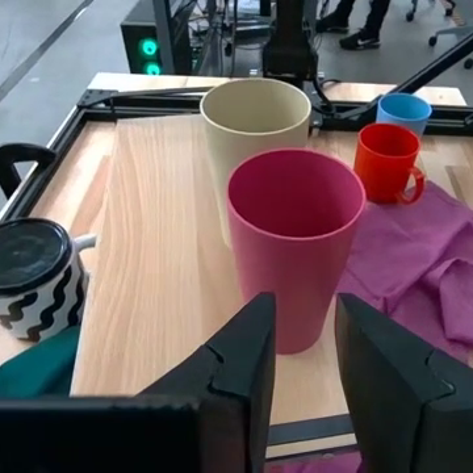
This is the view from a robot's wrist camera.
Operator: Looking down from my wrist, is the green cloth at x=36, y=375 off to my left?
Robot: yes
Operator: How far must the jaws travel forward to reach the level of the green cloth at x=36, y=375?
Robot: 21.8 cm more.
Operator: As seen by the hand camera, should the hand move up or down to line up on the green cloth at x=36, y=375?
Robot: Looks like down.
